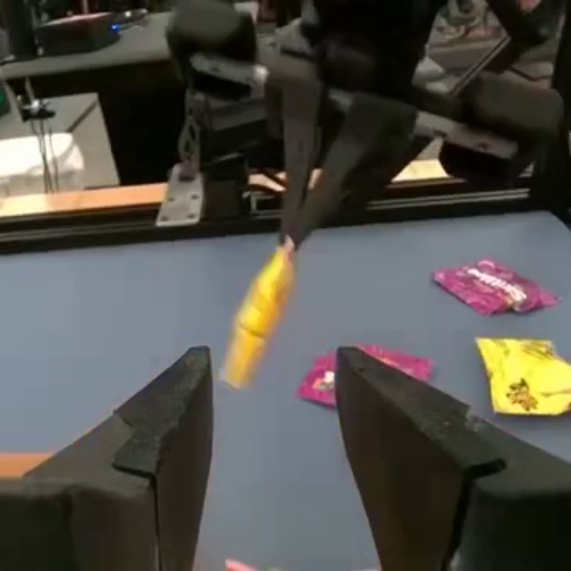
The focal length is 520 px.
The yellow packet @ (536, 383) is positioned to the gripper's right.
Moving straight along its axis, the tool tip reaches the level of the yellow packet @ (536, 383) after 20.6 centimetres.
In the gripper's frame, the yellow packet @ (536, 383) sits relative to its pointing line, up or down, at 12.1 centimetres down.
